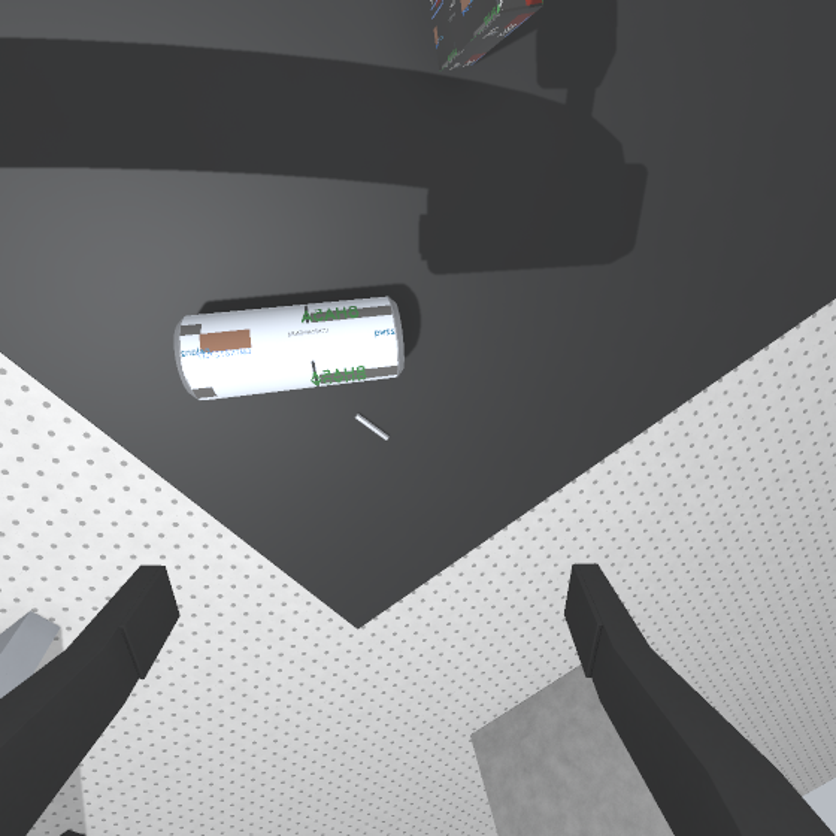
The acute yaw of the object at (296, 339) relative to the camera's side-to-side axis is 3°.
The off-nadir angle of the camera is 27°.
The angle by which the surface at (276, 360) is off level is 2°.
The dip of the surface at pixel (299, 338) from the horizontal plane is 28°.
